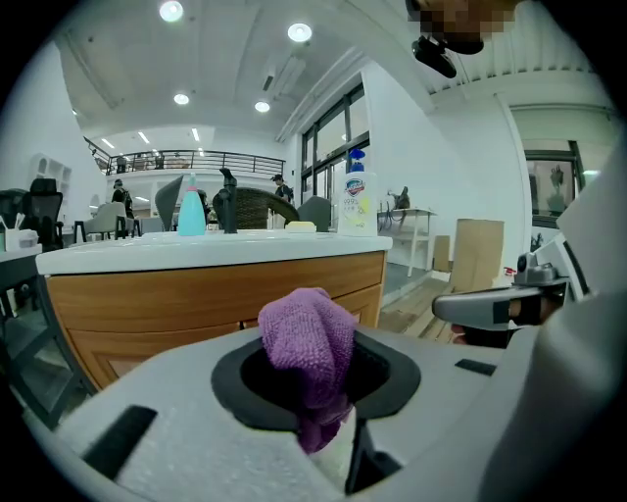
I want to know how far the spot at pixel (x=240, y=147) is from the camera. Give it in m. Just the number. 4.648
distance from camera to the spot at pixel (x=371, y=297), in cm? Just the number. 28.8
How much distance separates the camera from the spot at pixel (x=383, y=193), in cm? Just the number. 242.4
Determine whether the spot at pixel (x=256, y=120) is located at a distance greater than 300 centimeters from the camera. Yes
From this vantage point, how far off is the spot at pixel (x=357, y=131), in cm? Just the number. 304.3
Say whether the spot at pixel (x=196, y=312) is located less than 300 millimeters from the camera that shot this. Yes
